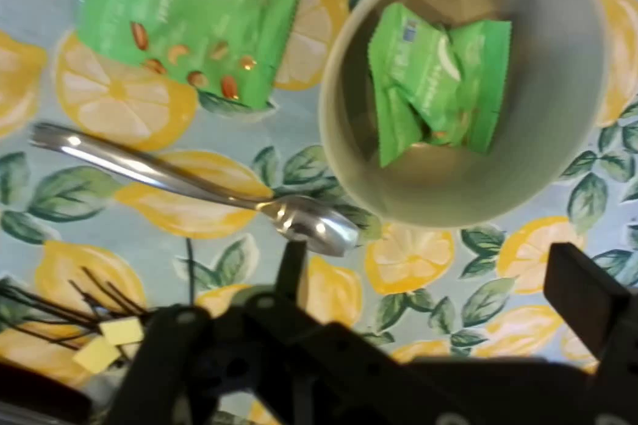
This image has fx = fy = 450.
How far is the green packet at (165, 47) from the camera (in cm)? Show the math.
Physical span ≈ 10.1 cm
Edge pixels: (89, 47), (284, 47)
Span in the image = 284 − 89 = 195 px
Depth = focal length × physical span ÷ span in the image = 450 × 10.1 ÷ 195 = 23.3 cm
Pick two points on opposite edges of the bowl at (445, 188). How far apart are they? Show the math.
Physical span ≈ 14.2 cm
Edge pixels: (319, 107), (598, 107)
Span in the image = 598 − 319 = 279 px
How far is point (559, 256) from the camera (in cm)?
15.1
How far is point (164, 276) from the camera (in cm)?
32.0
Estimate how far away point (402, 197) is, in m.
0.270
